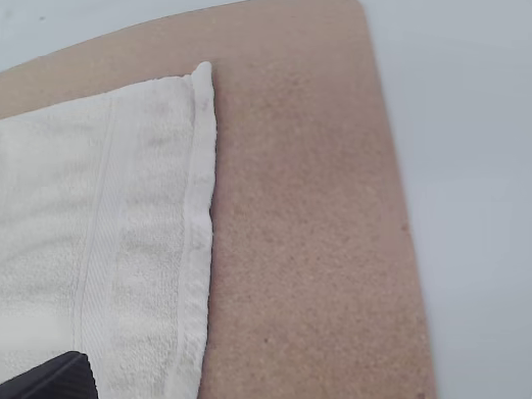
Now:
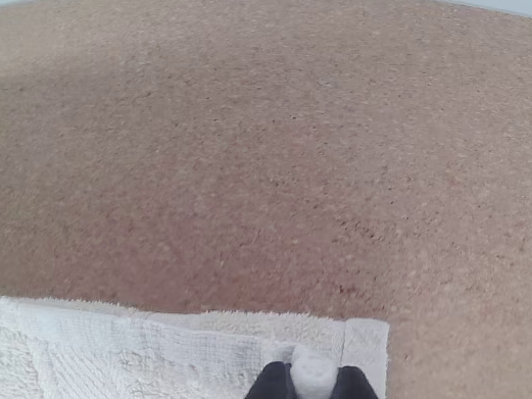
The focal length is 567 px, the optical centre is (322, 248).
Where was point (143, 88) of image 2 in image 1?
[101, 73]
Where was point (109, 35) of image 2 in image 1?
[85, 57]
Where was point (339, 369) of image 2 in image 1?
on the gripper
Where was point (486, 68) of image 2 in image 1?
[274, 18]
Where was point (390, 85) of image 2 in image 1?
[220, 39]
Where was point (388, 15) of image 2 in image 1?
[221, 13]
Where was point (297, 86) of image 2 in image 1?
[174, 52]
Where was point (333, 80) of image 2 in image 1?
[191, 45]
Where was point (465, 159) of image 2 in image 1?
[260, 56]
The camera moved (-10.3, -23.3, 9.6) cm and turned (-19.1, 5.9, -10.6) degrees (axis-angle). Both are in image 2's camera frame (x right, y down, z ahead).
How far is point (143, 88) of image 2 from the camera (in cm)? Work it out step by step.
Same point in image 1: (101, 73)
Lens distortion: too large to triangulate
Depth by eye ~ 22.1 cm
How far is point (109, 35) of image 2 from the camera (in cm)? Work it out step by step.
Same point in image 1: (85, 57)
Lens distortion: too large to triangulate
Depth by eye ~ 22.5 cm
